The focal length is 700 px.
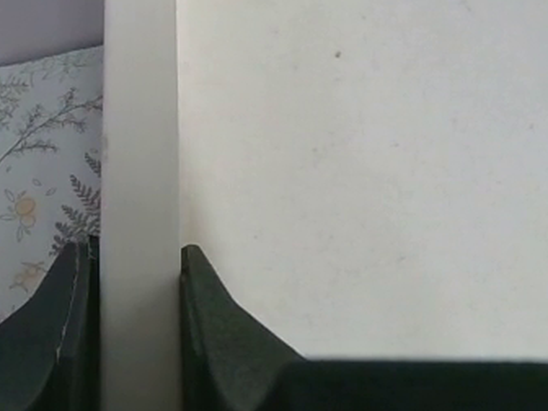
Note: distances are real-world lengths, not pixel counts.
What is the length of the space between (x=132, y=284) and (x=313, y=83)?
0.077 meters

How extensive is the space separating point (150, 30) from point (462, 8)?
0.090 meters

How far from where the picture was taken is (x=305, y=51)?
17.3 centimetres

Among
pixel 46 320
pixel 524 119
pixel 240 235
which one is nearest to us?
pixel 46 320

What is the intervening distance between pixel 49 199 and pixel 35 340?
369 mm

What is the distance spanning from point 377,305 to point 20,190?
1.101 feet

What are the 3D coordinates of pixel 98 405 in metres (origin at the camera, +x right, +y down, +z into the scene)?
(-0.024, 0.028, 0.096)

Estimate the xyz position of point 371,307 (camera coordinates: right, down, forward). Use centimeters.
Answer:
(2.0, 2.2, 16.2)

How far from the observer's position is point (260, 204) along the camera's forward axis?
162mm

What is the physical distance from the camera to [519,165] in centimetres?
17.7

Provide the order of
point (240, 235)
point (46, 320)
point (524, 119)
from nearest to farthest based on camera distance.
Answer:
1. point (46, 320)
2. point (240, 235)
3. point (524, 119)

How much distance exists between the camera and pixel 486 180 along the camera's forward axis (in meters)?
0.174

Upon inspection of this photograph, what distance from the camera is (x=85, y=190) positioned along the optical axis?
0.442 metres

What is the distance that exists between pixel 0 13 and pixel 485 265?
1.169 feet

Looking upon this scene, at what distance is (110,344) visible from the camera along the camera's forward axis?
0.364ft

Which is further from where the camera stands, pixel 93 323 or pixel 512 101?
pixel 512 101

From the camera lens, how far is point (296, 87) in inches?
6.70

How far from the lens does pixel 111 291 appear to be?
11.4 centimetres

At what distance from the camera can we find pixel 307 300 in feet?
0.523

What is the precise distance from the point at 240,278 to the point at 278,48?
0.057 metres

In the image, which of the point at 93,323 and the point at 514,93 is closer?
the point at 93,323

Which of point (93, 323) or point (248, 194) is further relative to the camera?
point (248, 194)

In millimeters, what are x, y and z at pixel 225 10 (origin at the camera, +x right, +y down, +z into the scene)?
(-12, -48, 172)
